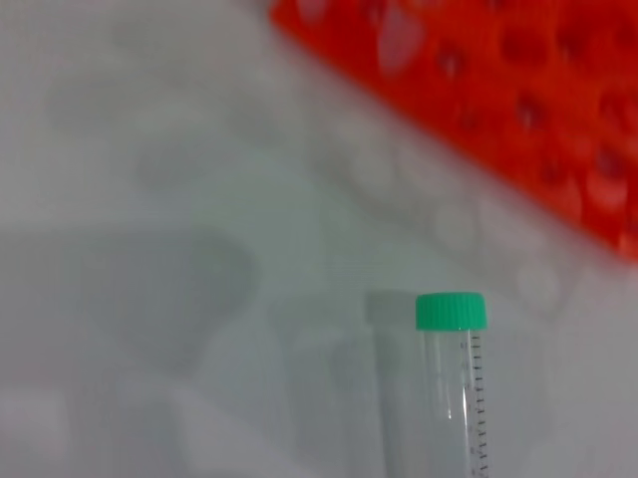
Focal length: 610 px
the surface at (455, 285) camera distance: 23.3 cm
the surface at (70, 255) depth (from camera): 21.7 cm
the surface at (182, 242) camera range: 22.3 cm
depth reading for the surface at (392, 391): 21.9 cm
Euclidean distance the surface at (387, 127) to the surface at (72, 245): 12.9 cm
